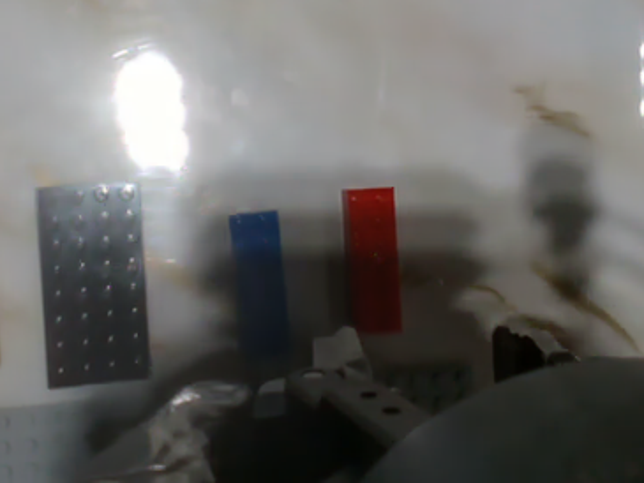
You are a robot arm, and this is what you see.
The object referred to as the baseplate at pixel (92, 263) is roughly 63mm long.
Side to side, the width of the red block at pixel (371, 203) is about 17mm.
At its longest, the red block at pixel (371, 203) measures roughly 48mm.
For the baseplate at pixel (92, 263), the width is 31mm.
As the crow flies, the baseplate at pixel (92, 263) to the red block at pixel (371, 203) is 94mm.
